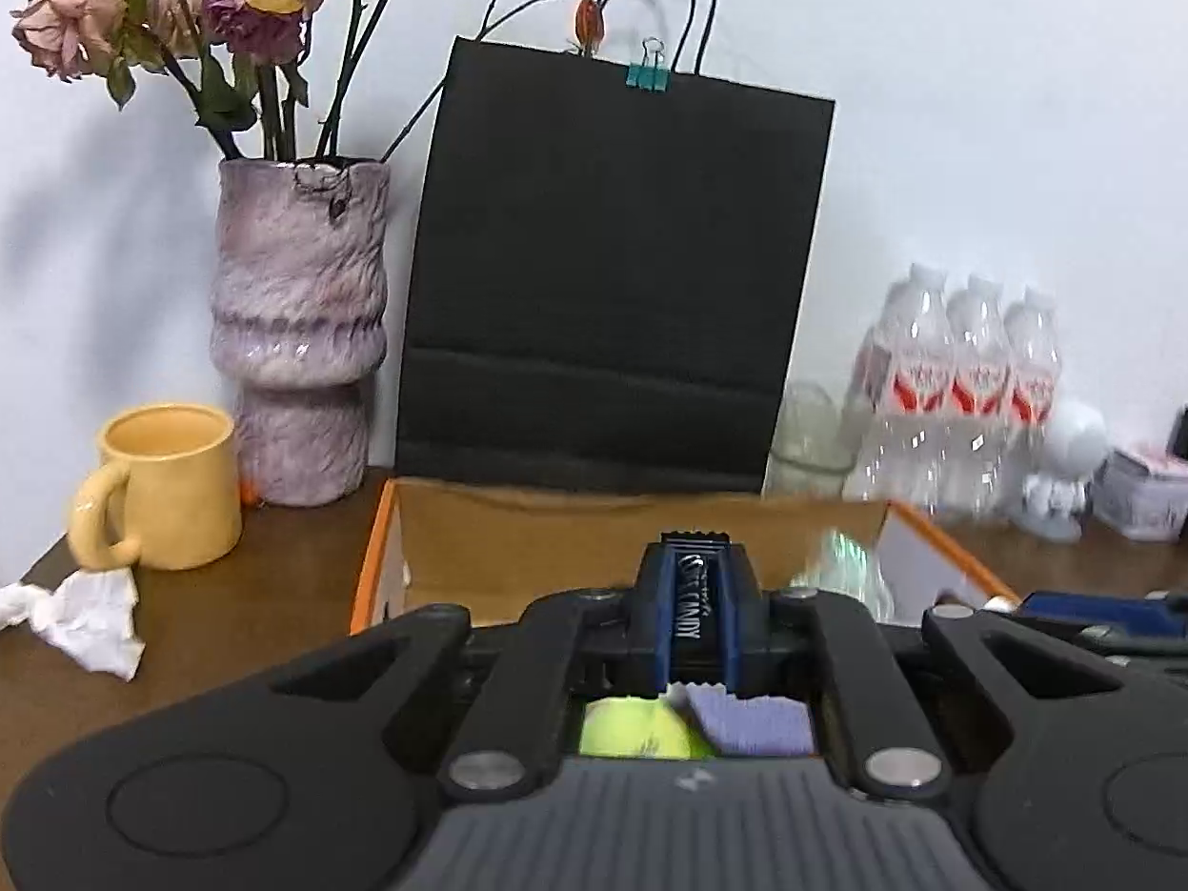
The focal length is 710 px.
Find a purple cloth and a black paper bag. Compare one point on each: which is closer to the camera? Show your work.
Purple cloth: pixel (740, 726), depth ≈ 24.4 cm
Black paper bag: pixel (614, 245), depth ≈ 44.5 cm
Depths: 24.4 < 44.5
Closer to the camera: purple cloth
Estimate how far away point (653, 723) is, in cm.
25.6
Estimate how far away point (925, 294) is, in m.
0.575
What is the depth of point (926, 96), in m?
0.560
